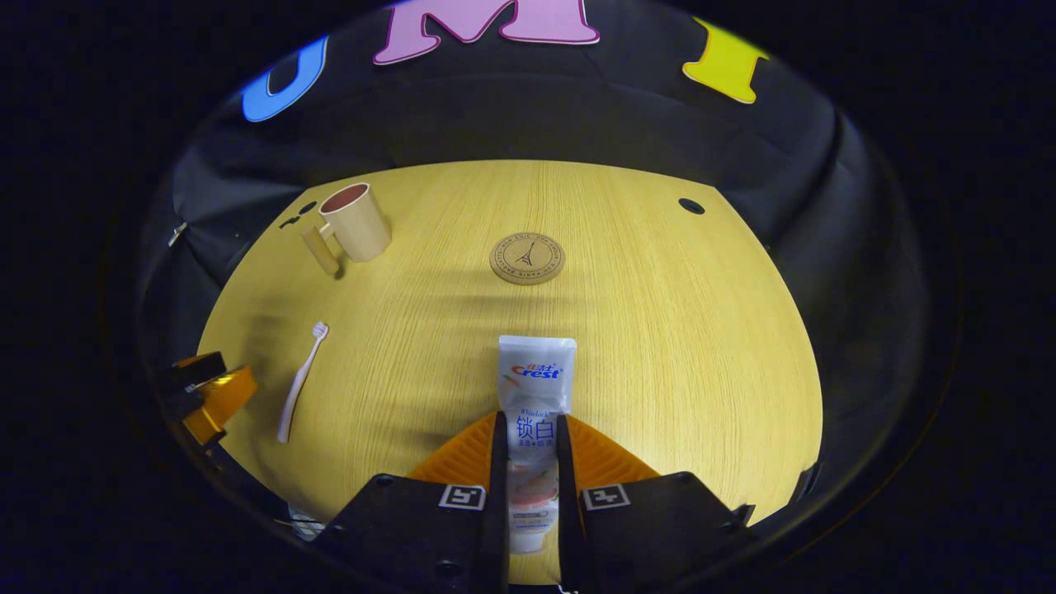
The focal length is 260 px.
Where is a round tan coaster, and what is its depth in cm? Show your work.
Position in the image: (525, 254)
Edges: (490, 258), (564, 258)
Size in pixels = 564 − 490 = 74 px
True size ≈ 9.5 cm
Distance = focal length × true size / size in pixels = 260 × 9.5 / 74 = 33.4 cm
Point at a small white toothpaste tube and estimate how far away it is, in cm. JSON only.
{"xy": [537, 360], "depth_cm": 14.0}
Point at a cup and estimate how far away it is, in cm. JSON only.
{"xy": [350, 211], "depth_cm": 25.7}
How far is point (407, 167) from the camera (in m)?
0.52
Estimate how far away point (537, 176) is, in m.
0.47
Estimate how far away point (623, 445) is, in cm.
19.9
